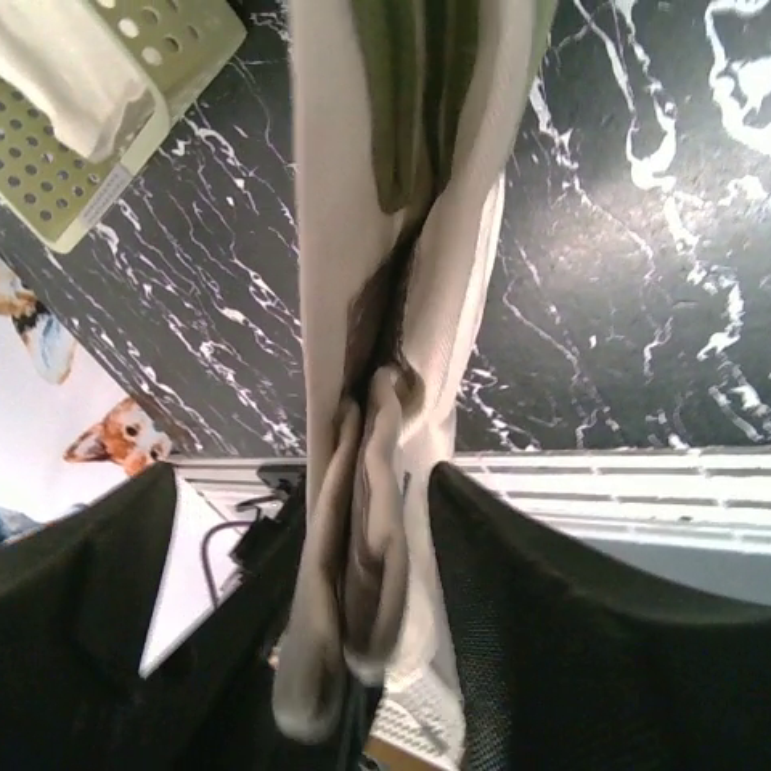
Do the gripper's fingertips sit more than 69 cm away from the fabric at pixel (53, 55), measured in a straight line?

No.

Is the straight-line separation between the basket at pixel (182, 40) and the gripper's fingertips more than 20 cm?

Yes.

